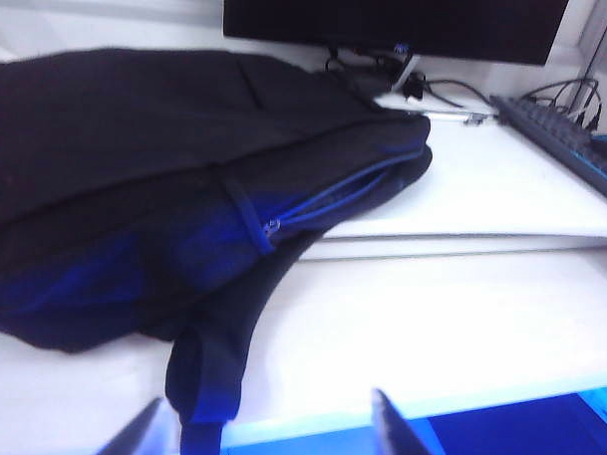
1. I'm checking: the surface at (258,244) further than 50 centimeters from the camera? (yes/no)
no
2. I'm checking: the surface at (327,192) further than 21 centimeters from the camera? (yes/no)
yes
3. I'm checking: the surface at (309,219) further than 51 centimeters from the camera? (yes/no)
no
4. I'm checking: the surface at (185,144) further than 50 centimeters from the camera? (yes/no)
no
5. I'm checking: the surface at (418,291) further than 30 centimeters from the camera? (yes/no)
yes
